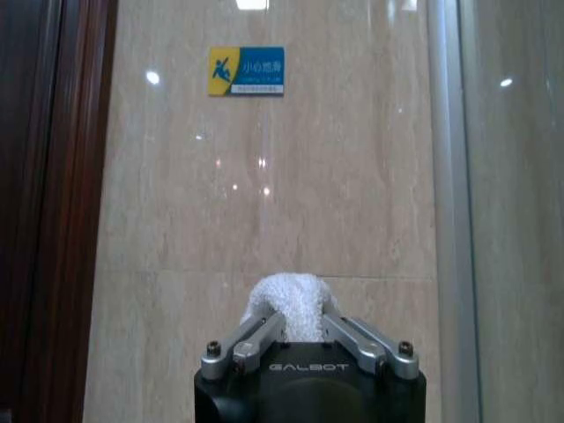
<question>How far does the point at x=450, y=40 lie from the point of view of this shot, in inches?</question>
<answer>About 16.2 inches</answer>
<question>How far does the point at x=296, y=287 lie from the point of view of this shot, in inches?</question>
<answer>About 7.2 inches</answer>
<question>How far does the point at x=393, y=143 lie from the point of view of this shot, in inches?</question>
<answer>About 16.8 inches</answer>
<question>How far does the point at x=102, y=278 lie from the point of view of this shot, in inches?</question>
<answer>About 16.3 inches</answer>
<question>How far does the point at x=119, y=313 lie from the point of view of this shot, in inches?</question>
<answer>About 16.0 inches</answer>
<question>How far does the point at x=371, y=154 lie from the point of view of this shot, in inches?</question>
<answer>About 16.7 inches</answer>
